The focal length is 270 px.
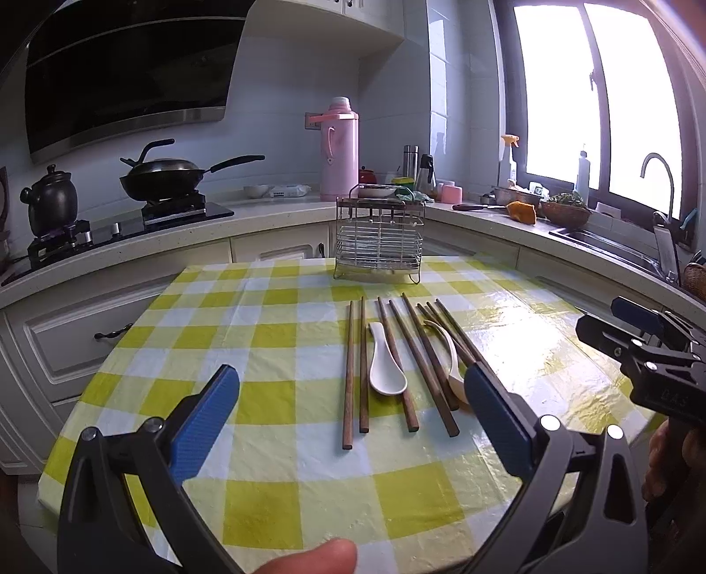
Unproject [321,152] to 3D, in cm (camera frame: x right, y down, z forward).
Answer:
(-9.8, -45.1, 81.1)

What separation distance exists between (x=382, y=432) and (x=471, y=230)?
68.0 centimetres

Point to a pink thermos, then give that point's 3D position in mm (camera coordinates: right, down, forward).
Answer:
[338,149], at (-42, -450, 791)

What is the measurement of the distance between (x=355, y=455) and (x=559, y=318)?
16.70 inches

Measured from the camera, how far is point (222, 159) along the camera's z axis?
100.1cm

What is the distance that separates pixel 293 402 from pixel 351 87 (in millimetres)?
1552

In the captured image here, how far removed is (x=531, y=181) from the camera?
1.09m

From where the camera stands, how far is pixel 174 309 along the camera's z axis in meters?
0.39

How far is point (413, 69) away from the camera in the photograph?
35.71 inches

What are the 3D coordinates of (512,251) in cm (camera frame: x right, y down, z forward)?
(43.5, -10.7, 64.1)

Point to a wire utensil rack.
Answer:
(379, 233)

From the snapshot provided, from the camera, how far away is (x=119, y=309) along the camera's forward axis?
1.596ft

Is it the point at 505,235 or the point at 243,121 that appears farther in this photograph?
the point at 243,121

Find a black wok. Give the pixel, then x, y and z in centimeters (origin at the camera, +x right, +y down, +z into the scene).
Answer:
(163,175), at (-53.2, -32.5, 58.0)

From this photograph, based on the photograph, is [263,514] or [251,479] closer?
[263,514]

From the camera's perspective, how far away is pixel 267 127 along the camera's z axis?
1.06 metres

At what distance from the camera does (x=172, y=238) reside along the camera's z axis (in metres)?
0.51

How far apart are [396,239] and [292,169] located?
97.0cm

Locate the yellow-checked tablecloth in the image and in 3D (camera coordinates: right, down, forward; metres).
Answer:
[282, 335], at (-0.089, 0.058, 0.341)

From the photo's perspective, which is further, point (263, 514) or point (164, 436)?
point (263, 514)

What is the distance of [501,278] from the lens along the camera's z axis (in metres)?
0.54
